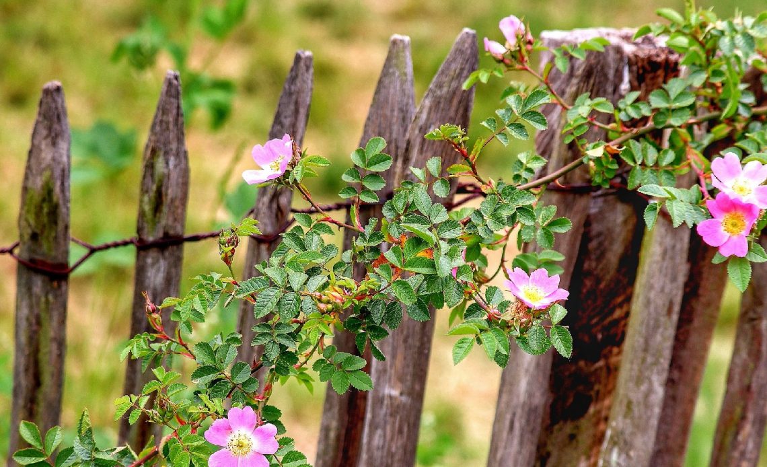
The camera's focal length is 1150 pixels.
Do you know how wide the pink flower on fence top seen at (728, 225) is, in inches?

Roughly 1.7 inches.

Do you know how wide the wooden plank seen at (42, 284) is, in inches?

Roughly 1.8 inches.

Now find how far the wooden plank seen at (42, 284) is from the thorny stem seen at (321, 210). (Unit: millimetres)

Roughly 296 millimetres.

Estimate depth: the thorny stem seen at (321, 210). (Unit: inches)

Roughly 36.9 inches.

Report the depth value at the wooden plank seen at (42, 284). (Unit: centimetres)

Roughly 105.6 centimetres.

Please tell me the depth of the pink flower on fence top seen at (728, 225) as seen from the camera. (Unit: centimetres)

Roughly 88.5 centimetres.

